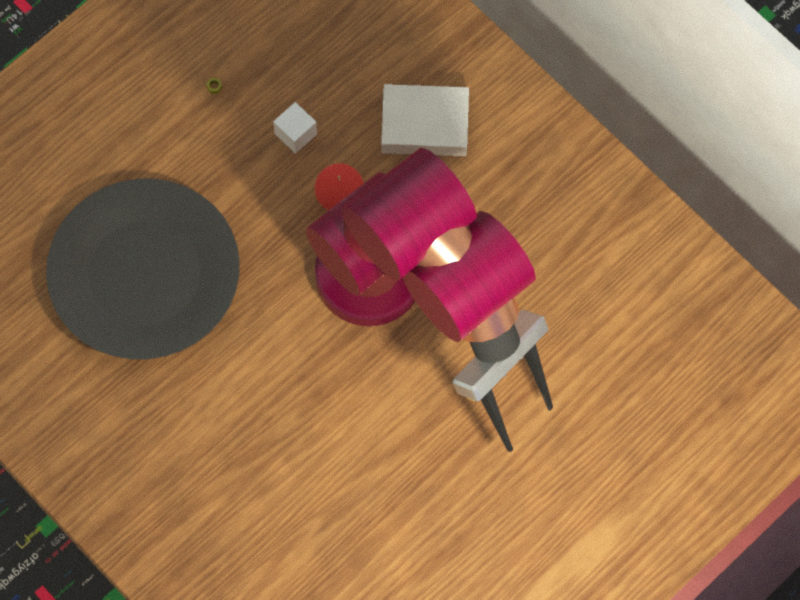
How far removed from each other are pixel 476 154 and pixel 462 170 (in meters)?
0.031

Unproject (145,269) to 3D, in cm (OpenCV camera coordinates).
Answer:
(-34.2, -4.1, 339.7)

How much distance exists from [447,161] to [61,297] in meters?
0.555

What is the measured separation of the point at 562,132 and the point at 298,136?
0.363m

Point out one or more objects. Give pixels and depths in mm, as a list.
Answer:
- block [295, 127]: 3428 mm
- plate [142, 269]: 3397 mm

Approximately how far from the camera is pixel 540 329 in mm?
3141

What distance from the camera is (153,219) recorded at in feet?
11.223

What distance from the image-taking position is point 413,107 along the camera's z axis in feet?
11.313

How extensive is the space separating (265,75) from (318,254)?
34.5 centimetres

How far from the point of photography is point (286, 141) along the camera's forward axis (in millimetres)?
3451

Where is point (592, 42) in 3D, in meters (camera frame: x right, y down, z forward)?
(0.277, -0.371, 3.643)

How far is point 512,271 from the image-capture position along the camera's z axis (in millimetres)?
3012

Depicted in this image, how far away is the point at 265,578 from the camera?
3258 millimetres

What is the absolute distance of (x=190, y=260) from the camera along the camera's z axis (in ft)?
11.161

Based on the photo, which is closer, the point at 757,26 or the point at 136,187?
the point at 757,26

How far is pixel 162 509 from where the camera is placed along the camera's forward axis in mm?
3288

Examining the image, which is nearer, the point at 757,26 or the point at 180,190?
the point at 757,26
